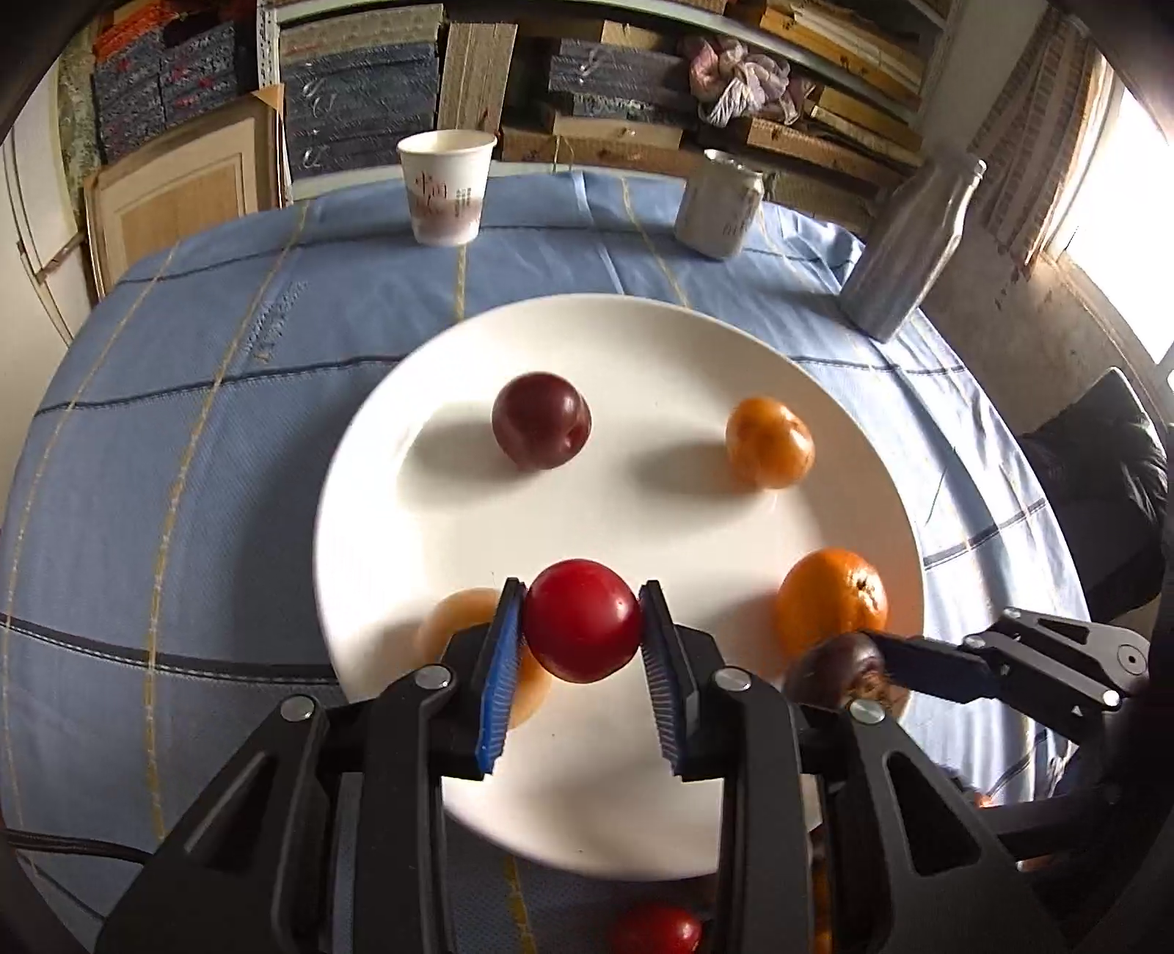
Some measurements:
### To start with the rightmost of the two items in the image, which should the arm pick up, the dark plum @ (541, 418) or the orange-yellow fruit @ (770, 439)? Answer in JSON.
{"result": "the orange-yellow fruit"}

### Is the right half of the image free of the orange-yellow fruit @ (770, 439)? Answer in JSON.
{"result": "no"}

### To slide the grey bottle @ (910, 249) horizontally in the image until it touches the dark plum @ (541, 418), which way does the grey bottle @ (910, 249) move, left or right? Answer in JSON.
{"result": "left"}

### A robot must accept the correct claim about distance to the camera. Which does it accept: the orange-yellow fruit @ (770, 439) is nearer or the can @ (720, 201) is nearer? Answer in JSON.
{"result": "the orange-yellow fruit is nearer"}

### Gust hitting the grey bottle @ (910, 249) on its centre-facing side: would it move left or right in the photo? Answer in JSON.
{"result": "right"}

